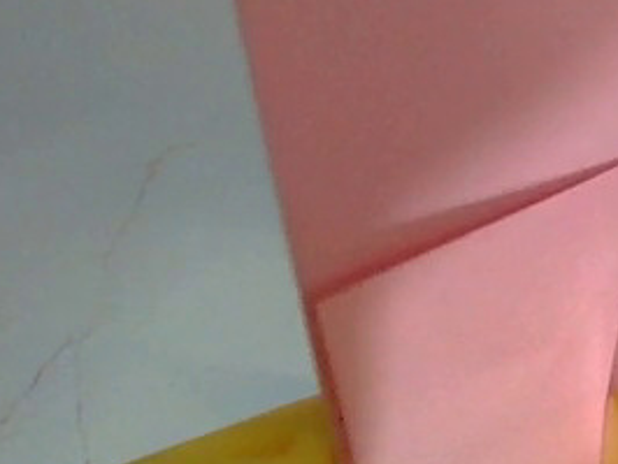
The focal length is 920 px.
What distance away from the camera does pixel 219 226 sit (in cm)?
28.9

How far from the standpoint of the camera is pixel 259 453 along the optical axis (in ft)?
0.270

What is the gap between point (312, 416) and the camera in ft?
0.289

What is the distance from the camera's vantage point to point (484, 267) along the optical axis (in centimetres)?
7.8

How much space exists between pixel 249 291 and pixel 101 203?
0.285 ft

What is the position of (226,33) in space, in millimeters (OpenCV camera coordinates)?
(-24, -59, 275)

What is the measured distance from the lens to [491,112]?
7.4 cm

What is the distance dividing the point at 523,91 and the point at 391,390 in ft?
0.091

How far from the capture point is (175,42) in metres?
0.253

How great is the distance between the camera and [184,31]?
0.256 metres

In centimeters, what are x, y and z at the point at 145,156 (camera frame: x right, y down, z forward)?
(-4.2, -2.0, 24.9)

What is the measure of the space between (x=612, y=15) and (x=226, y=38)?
0.208 m

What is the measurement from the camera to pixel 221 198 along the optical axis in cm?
28.8

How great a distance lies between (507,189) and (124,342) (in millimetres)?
190

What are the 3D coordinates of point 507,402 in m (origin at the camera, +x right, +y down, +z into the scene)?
(0.018, 0.015, 0.084)

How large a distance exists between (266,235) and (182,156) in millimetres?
60

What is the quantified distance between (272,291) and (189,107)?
0.287 ft

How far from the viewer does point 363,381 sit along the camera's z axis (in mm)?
79
